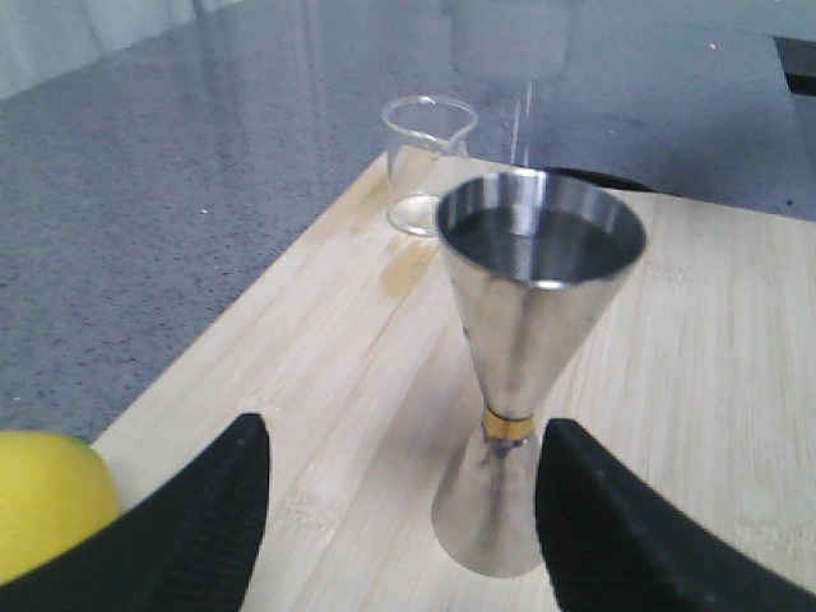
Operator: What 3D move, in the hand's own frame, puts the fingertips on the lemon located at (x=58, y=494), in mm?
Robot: Left: 88 millimetres, down: 35 millimetres, forward: 36 millimetres
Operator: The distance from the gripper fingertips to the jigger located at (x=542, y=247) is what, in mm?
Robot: ~69 millimetres
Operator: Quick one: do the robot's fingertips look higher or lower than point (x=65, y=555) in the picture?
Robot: Higher
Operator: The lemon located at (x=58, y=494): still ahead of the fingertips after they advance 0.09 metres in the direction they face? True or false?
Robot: False
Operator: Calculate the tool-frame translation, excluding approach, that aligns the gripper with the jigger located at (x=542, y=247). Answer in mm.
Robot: Right: 35 millimetres, up: 24 millimetres
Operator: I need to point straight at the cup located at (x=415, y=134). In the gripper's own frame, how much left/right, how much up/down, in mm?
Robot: Right: 7 millimetres, up: 30 millimetres
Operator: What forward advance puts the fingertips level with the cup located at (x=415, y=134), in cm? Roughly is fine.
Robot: ~22 centimetres
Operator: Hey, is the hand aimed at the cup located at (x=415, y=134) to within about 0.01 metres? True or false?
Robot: False
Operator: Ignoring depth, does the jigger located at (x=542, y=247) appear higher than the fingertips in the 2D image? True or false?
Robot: True
